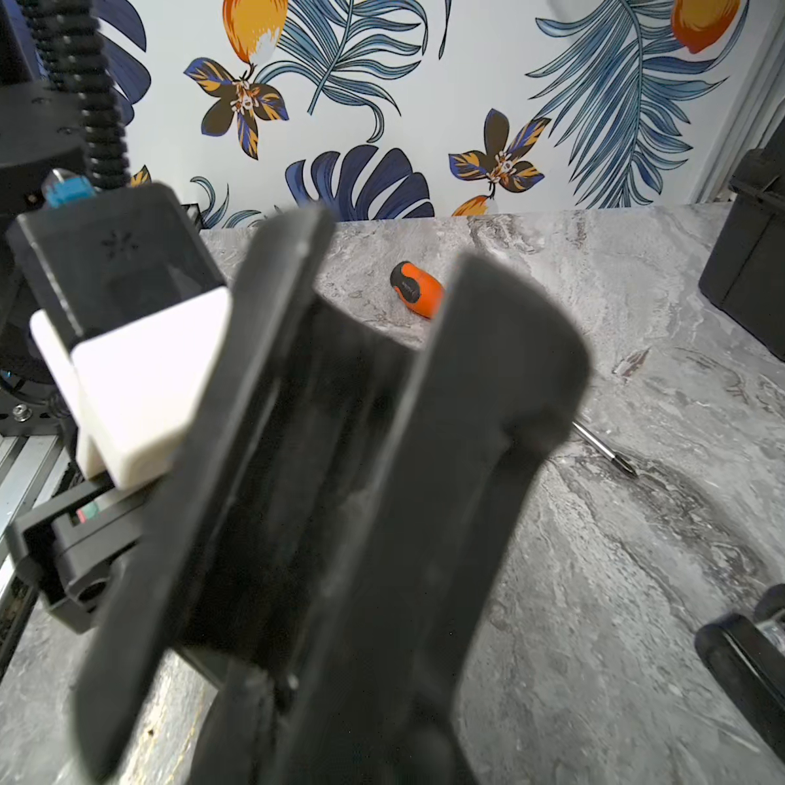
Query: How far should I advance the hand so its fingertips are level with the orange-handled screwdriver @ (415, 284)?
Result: 35.1 cm
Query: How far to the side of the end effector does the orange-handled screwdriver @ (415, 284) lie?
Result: right by 7.4 cm
